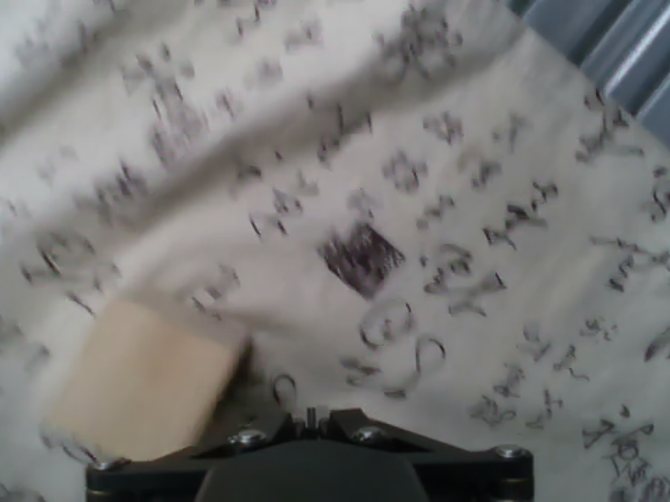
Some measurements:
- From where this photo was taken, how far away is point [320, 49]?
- Around 310 mm
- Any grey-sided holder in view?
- No
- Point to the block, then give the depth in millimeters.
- [143, 384], 256 mm
